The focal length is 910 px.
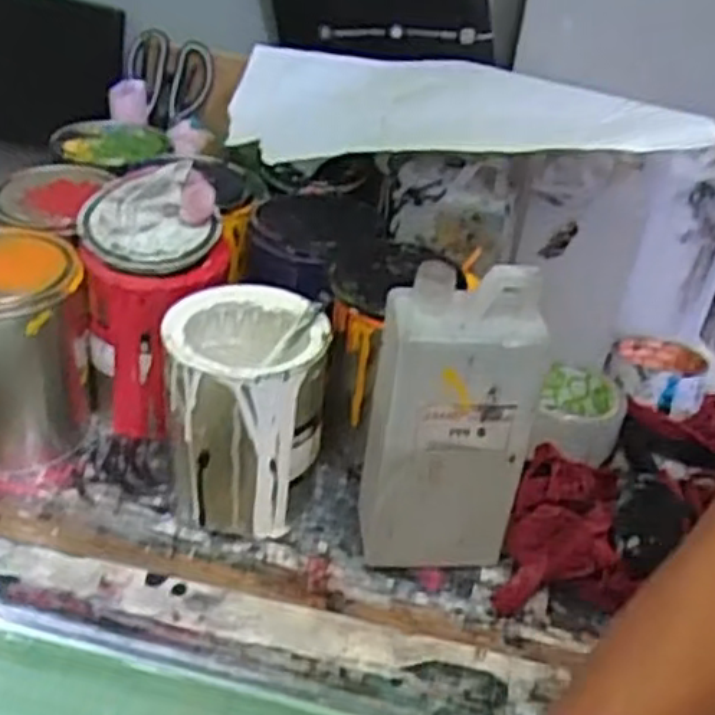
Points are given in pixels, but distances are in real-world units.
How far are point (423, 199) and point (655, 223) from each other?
222 mm

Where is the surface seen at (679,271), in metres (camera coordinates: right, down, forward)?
(0.288, -0.077, 0.816)

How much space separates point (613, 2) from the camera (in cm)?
89.1

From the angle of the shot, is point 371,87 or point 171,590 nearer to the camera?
point 171,590

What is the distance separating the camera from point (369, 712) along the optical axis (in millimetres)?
496

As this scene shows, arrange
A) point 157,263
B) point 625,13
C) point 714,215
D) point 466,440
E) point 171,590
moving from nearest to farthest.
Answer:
1. point 171,590
2. point 466,440
3. point 157,263
4. point 714,215
5. point 625,13

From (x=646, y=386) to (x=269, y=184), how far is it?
35.8 cm

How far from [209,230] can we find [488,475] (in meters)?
0.268

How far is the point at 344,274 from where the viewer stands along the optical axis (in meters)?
0.659

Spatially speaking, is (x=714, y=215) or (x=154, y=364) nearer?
(x=154, y=364)

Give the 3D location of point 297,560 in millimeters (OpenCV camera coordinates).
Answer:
(-41, 137, 630)

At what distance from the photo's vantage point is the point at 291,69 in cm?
86.3

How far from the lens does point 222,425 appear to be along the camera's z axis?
59.0cm

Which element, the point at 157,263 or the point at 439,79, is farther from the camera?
the point at 439,79

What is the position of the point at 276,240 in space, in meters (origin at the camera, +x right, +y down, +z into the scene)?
(-0.060, -0.087, 0.680)

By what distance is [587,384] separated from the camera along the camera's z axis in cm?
77.3

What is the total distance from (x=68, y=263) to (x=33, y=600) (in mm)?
233

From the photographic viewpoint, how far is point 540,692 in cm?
47.3

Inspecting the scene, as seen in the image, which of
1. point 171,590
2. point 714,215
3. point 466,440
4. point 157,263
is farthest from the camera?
point 714,215

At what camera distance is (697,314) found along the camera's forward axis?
849 millimetres

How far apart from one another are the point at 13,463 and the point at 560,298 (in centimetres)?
47.2

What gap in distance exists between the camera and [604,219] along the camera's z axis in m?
0.750

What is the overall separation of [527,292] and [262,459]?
7.99 inches
